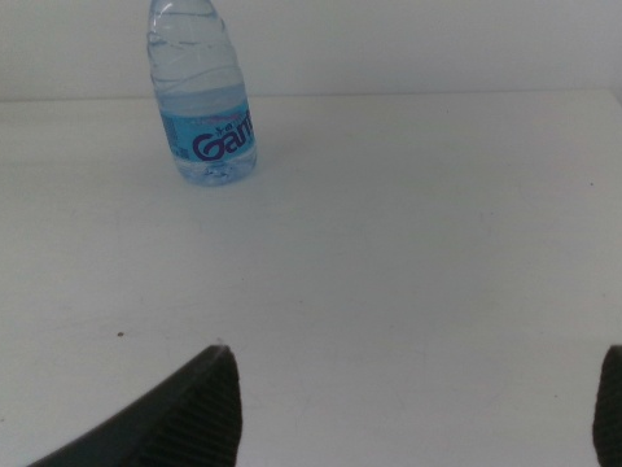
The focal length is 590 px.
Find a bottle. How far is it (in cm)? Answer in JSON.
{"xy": [196, 71], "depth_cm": 42.5}
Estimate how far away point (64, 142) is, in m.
0.52
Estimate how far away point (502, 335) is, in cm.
32.9
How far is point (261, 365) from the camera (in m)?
0.31
